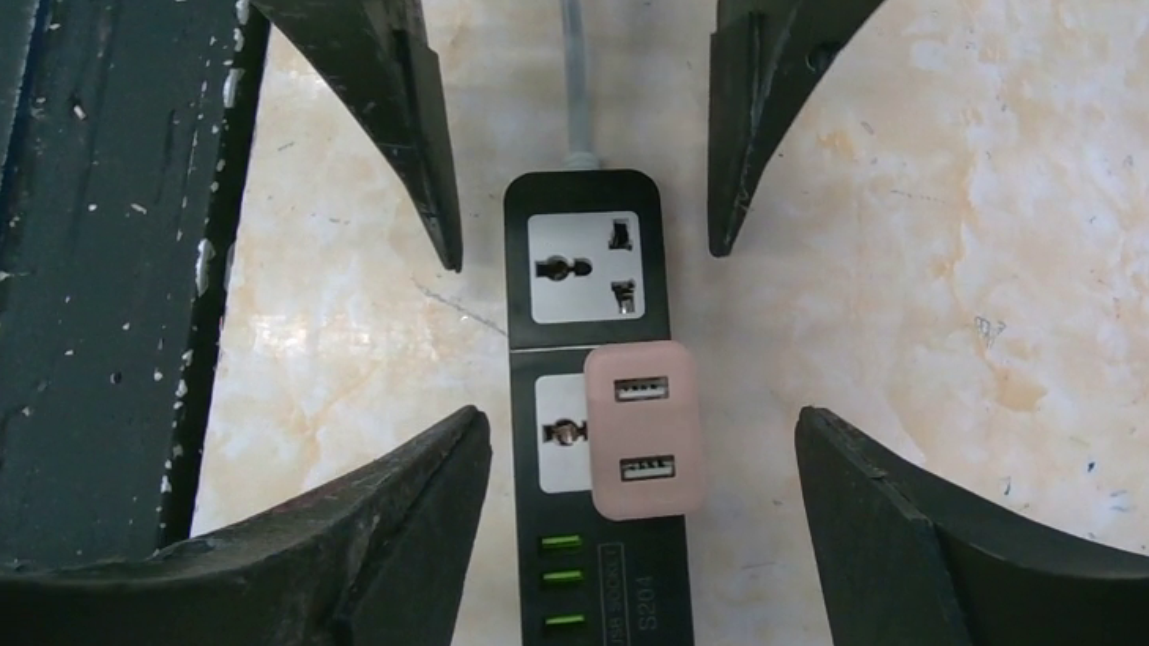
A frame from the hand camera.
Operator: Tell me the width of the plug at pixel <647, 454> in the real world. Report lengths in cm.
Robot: From the image, the width of the plug at pixel <647, 454> is estimated at 2.4cm.
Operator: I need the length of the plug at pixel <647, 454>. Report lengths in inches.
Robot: The object referred to as the plug at pixel <647, 454> is roughly 1.5in long.
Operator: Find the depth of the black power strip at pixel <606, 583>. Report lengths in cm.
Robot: The black power strip at pixel <606, 583> sits 19.3cm from the camera.
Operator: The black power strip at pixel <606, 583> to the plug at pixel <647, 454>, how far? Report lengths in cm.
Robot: Measured in 3D, the distance from the black power strip at pixel <606, 583> to the plug at pixel <647, 454> is 5.9cm.
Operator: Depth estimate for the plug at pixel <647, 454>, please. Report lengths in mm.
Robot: The depth of the plug at pixel <647, 454> is 155mm.
